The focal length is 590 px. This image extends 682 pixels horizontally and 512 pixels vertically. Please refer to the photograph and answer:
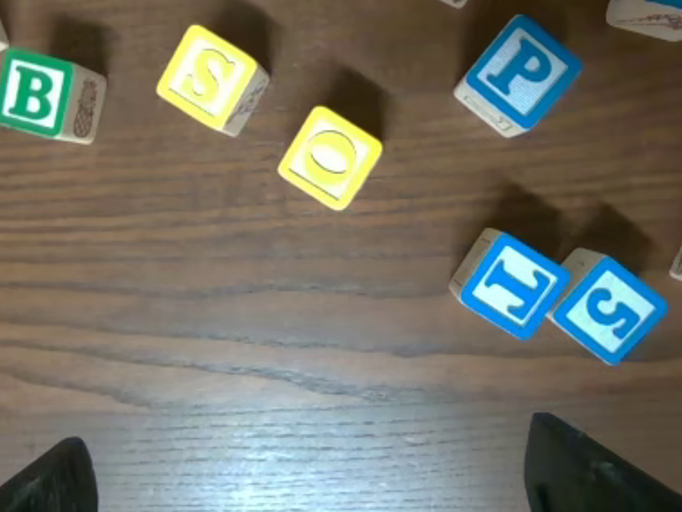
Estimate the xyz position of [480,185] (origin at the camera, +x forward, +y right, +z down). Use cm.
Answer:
(24.6, 5.6, -2.9)

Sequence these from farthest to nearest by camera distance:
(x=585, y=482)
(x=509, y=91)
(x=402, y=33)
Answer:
(x=402, y=33) > (x=509, y=91) > (x=585, y=482)

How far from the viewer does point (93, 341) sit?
0.261 metres

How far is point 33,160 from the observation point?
0.253m

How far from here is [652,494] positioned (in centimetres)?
7.0

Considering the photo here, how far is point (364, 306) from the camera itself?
0.253 m

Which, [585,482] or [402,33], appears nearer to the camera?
[585,482]

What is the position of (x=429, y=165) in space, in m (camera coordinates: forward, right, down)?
(0.246, 0.036, -0.037)

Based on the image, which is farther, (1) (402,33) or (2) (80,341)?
(2) (80,341)

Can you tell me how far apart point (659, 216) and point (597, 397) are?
78mm

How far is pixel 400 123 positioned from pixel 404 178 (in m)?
0.022

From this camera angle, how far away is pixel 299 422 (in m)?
0.260

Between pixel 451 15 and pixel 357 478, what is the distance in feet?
0.657

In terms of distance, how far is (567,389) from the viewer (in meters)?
0.253

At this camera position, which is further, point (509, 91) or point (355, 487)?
point (355, 487)

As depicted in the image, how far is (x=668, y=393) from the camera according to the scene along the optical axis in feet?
0.823

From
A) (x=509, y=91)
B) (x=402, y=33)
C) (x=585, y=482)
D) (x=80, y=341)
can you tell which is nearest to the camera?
(x=585, y=482)

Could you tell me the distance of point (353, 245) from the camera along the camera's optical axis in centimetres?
25.1

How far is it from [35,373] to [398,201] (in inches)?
7.31

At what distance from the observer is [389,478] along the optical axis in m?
0.261

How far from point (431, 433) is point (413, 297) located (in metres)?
0.060

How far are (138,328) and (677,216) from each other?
231 millimetres

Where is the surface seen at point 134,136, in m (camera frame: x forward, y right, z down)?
(0.250, -0.090, -0.052)
